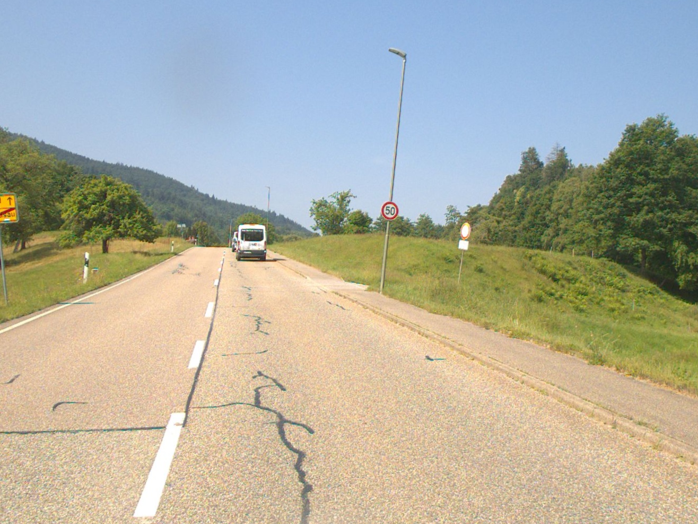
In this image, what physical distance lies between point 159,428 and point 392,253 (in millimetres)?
49042

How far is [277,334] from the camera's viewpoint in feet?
47.9

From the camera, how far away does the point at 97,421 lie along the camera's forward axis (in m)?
7.53

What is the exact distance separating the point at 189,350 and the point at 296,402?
432 cm

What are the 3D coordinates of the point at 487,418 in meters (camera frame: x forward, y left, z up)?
(7.77, -1.25, -1.34)

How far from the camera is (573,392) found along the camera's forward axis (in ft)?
28.7

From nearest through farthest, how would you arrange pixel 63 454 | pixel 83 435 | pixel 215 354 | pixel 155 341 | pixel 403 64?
pixel 63 454 < pixel 83 435 < pixel 215 354 < pixel 155 341 < pixel 403 64

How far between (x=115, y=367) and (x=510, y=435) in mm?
5654

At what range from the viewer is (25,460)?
6.26 meters

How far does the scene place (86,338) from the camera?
1392cm

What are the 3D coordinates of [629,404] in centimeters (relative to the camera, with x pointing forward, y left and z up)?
(806, -263, -127)

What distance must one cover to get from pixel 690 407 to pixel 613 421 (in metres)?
1.11

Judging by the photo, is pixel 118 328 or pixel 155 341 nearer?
pixel 155 341

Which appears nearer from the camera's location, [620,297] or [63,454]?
[63,454]

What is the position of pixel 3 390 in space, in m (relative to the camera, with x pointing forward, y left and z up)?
(9.07, 3.65, -1.29)

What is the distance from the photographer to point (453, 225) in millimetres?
32439

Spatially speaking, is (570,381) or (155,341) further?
(155,341)

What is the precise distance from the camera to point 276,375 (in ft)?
33.4

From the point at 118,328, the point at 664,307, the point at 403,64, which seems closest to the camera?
the point at 118,328

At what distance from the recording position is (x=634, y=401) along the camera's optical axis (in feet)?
27.3

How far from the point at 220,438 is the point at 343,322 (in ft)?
33.6

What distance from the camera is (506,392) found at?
917cm

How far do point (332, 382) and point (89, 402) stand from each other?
261cm
